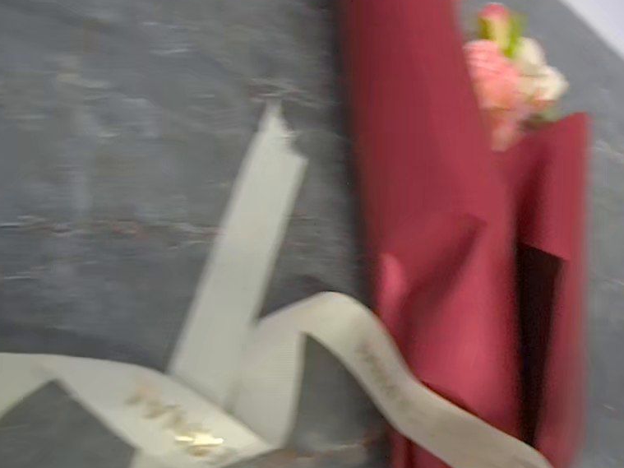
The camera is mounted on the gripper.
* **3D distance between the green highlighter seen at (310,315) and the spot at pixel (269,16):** no green highlighter in this image
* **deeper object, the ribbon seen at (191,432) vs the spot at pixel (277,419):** the spot at pixel (277,419)
